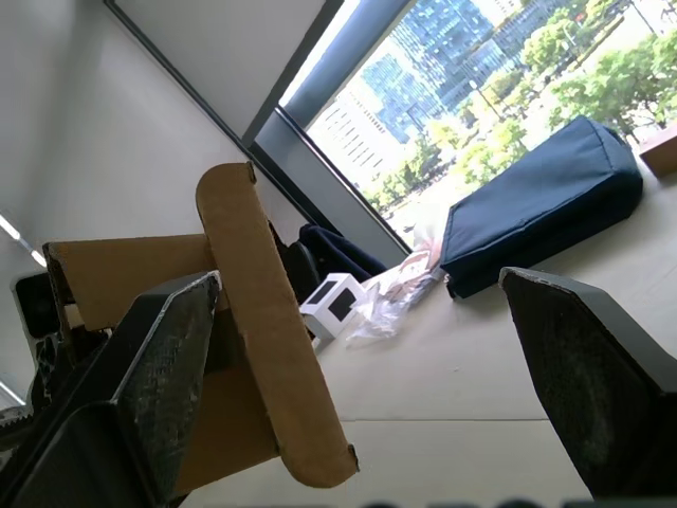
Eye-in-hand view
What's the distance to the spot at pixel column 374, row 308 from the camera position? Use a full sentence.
From the viewpoint of this photo, the spot at pixel column 374, row 308 is 0.641m away.

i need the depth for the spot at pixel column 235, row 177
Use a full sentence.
By my estimate, the spot at pixel column 235, row 177 is 0.116m from the camera.

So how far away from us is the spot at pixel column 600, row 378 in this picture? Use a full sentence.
The camera is separated from the spot at pixel column 600, row 378 by 0.068m.

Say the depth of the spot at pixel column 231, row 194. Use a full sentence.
The depth of the spot at pixel column 231, row 194 is 0.113m.

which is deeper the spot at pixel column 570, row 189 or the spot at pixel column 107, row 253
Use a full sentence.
Comparing the spot at pixel column 107, row 253 and the spot at pixel column 570, row 189, the more distant object is the spot at pixel column 570, row 189.

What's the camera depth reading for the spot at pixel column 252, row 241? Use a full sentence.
In this image, the depth of the spot at pixel column 252, row 241 is roughly 0.111m.

